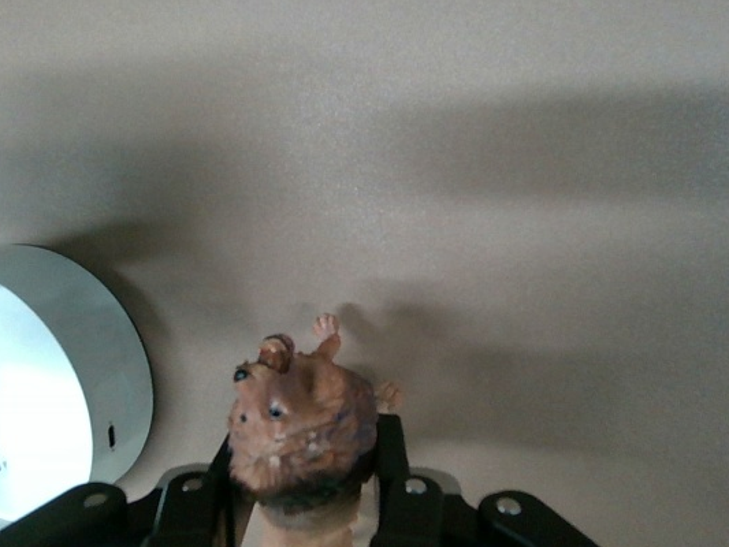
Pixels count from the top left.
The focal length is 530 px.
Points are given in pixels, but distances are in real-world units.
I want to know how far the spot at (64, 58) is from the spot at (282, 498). 7.2 inches
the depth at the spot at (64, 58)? 7.7 inches
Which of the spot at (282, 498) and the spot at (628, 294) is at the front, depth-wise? The spot at (282, 498)
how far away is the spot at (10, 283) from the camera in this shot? 7.2 inches
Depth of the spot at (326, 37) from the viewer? 6.8 inches
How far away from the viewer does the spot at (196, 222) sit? 7.7 inches
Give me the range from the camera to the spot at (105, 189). 8.0 inches
